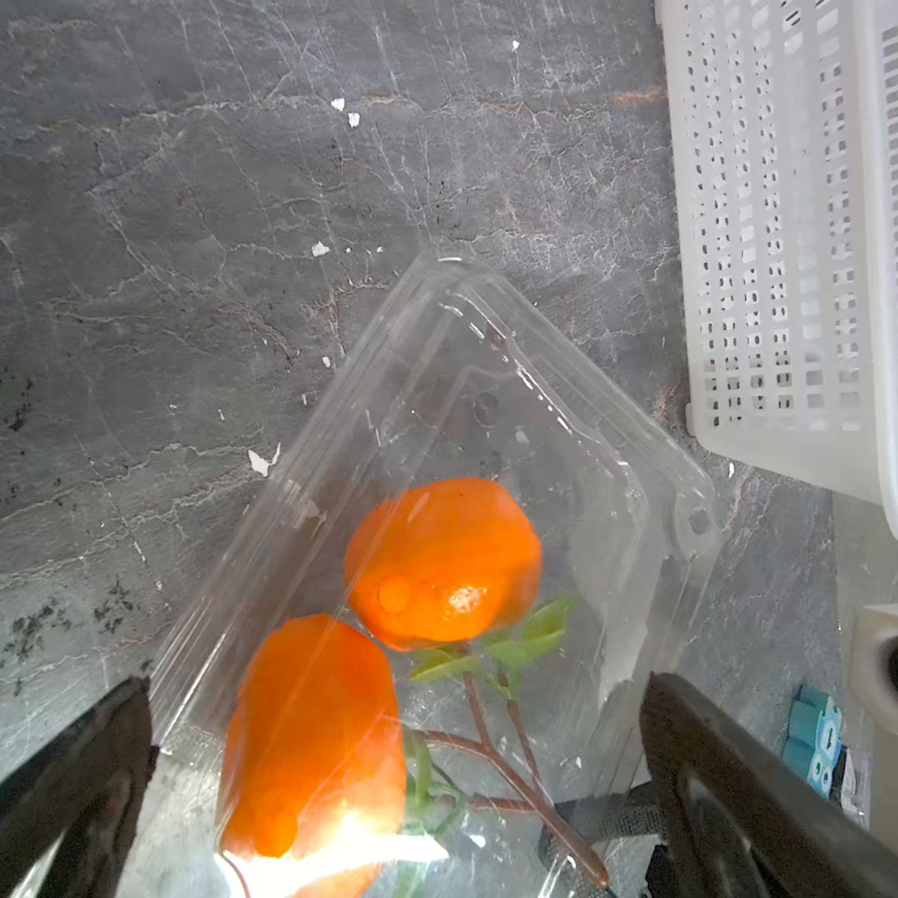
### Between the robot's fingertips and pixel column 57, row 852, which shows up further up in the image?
the robot's fingertips

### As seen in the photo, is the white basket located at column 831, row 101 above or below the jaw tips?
above

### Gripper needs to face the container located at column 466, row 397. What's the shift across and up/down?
right 0.029 meters, up 0.000 meters

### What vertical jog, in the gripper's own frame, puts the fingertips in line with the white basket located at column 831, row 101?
up 0.108 meters

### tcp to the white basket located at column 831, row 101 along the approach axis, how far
0.188 meters

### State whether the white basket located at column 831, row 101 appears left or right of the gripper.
right

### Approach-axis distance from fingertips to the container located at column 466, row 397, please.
0.141 meters

